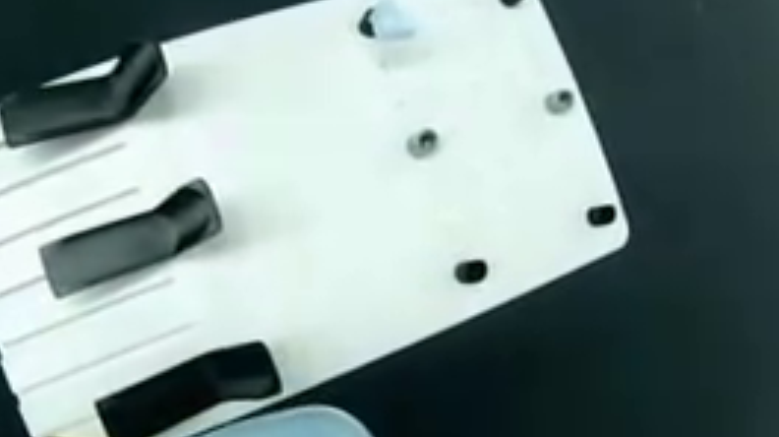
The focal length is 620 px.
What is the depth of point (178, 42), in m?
0.249
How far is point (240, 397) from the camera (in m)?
0.221
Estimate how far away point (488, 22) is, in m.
0.284
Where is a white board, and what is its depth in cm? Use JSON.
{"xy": [290, 107], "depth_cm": 25.9}
